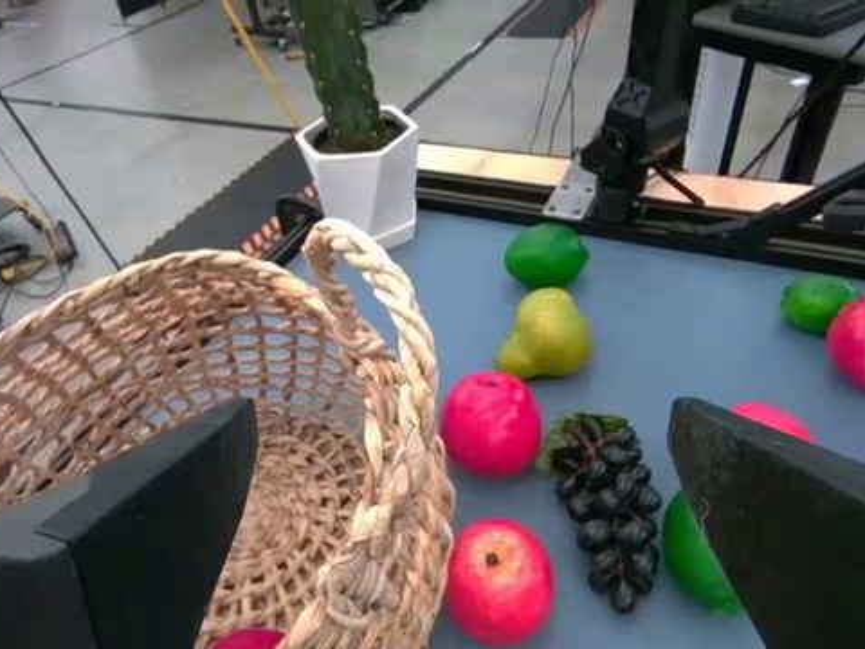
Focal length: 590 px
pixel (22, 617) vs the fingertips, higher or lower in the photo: lower
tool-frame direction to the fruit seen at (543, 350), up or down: down
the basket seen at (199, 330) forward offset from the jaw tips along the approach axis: 32.3 cm
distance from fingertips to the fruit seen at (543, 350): 42.2 cm
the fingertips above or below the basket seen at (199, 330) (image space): below
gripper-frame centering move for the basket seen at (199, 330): 17.4 cm to the left and 9.8 cm down
